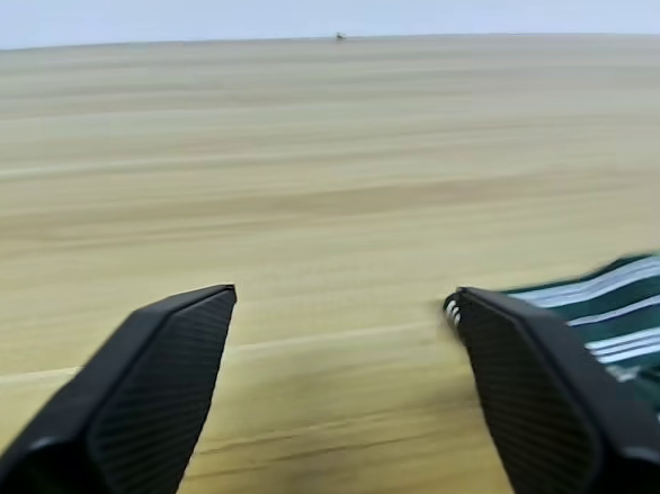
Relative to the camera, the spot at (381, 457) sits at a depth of 5 in.
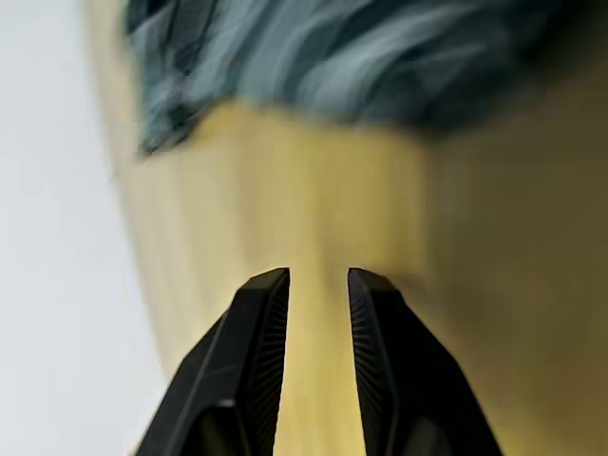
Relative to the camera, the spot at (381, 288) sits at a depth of 3 in.
